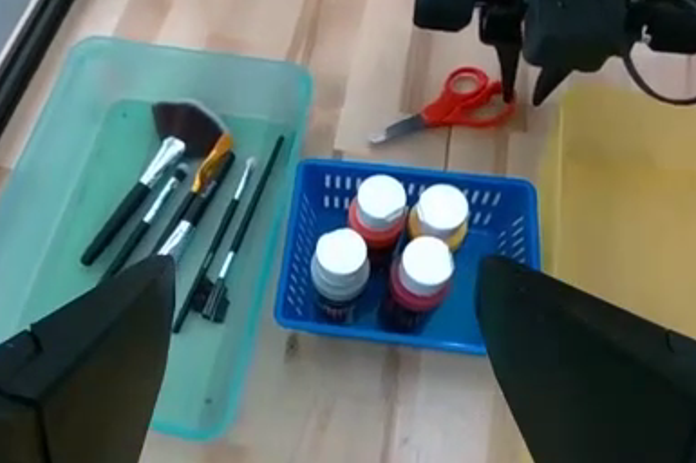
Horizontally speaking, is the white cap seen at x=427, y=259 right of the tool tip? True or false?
true

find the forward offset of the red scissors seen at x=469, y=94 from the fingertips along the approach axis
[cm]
36.5 cm

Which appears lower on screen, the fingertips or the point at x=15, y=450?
the point at x=15, y=450

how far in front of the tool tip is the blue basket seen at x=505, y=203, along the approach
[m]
0.263 m

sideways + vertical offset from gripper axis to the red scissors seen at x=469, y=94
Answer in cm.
right: 14.4 cm, down: 4.3 cm

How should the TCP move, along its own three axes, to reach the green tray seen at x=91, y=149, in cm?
left: 16.0 cm, down: 8.6 cm, forward: 35.8 cm

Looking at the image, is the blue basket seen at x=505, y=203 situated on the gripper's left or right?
right

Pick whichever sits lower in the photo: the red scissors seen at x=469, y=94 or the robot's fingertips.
the robot's fingertips

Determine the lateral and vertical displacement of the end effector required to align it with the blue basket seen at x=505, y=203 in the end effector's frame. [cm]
right: 14.2 cm, down: 9.4 cm

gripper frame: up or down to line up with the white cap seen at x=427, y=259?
down

